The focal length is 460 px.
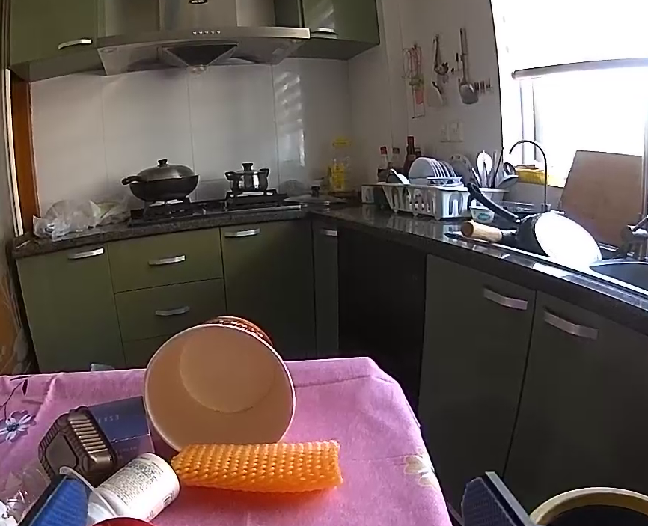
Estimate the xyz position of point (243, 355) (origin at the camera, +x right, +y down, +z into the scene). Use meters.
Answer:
(-0.069, 0.079, 0.388)

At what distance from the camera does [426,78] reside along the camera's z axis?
1.986m

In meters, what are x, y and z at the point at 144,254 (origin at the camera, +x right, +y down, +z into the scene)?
(-0.724, -0.051, 1.790)

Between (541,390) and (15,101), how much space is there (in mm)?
2347

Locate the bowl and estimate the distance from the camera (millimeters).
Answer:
[221, 396], 404 millimeters

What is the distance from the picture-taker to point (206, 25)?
192.8 centimetres

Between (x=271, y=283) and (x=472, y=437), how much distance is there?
1.173 m

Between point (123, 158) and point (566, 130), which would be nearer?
point (566, 130)

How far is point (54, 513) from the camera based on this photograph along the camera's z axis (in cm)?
8.0

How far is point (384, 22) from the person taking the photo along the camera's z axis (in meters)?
2.126

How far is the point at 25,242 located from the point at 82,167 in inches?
21.98

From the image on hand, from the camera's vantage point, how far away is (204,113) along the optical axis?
2278 mm

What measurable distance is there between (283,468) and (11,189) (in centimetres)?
198.2

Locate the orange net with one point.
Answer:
(257, 465)

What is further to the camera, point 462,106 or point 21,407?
point 462,106

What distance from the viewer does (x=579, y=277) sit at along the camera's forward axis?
2.509 ft

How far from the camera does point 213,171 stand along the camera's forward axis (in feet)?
7.652

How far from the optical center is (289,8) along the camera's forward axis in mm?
2114
